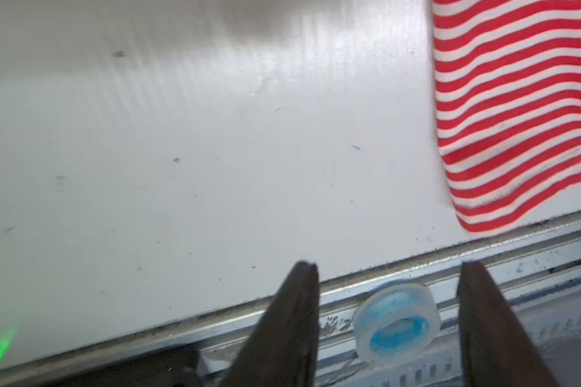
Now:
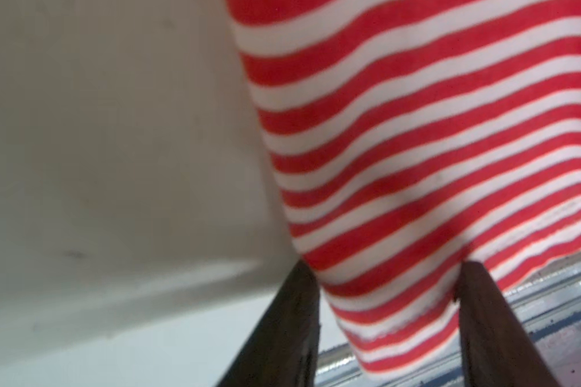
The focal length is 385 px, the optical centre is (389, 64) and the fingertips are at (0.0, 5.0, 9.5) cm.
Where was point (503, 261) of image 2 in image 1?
[541, 181]
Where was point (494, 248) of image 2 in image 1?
[535, 171]
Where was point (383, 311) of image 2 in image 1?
[481, 190]
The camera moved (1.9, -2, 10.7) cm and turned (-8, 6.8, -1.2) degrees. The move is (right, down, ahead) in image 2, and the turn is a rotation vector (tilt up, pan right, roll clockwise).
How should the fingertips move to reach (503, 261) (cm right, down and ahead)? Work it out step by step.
Match in image 1: (541, 181)
Lens distortion: small
Corrected for the turn = (541, 181) rotated by (8, -6.8, 1.2) degrees = (485, 124)
Parallax in y = 124 − 261 = -137 px
Pixels from centre = 124 − 64 = 60 px
Depth = (focal length × move down − pixels from centre × move ahead) / parallax = (385 × (-2) − 60 × 10.7) / (-137) = (-770 − 642) / (-137) = -1412 / (-137) = 10.3 cm
Right of the camera ≈ 3.0 cm
Down from the camera ≈ 4.9 cm
Offset = (right, down, depth) − fingertips = (3.0, 4.9, 10.3) − (0.0, 5.0, 9.5) = (3.0, -0.1, 0.8) cm
Would closing now pinch that exact spot? maybe
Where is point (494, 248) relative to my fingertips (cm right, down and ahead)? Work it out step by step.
Match in image 1: (535, 171)
Lens distortion: small
Corrected for the turn = (535, 171) rotated by (8, -6.8, 1.2) degrees = (480, 114)
Parallax in y = 114 − 248 = -134 px
Pixels from centre = 114 − 64 = 50 px
Depth = (focal length × move down − pixels from centre × move ahead) / parallax = (385 × (-2) − 50 × 10.7) / (-134) = (-770 − 535) / (-134) = -1305 / (-134) = 9.7 cm
Right of the camera ≈ 2.6 cm
Down from the camera ≈ 4.3 cm
Offset = (right, down, depth) − fingertips = (2.6, 4.3, 9.7) − (0.0, 5.0, 9.5) = (2.6, -0.7, 0.2) cm
Would closing now pinch that exact spot? maybe
